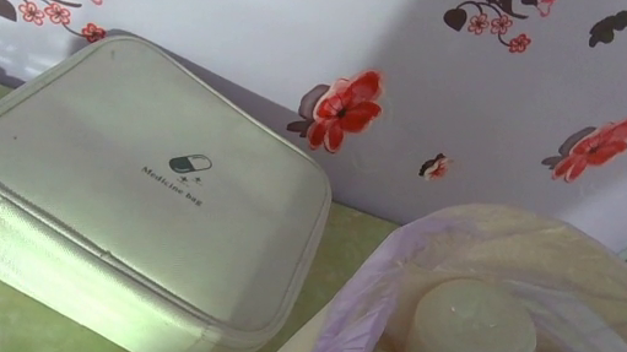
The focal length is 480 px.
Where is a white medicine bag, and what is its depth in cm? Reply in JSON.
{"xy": [138, 201], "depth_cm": 35.2}
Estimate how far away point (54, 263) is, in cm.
32.2
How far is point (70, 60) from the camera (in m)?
0.390
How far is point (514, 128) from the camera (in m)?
0.571
